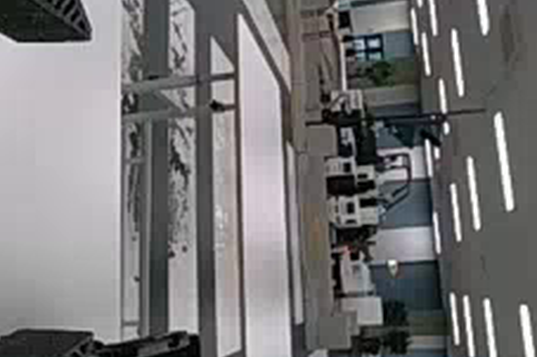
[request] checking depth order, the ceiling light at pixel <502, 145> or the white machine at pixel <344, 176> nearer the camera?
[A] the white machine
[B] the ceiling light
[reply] [B] the ceiling light
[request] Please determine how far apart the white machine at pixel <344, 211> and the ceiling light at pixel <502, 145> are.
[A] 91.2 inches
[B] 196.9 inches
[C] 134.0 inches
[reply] [C] 134.0 inches
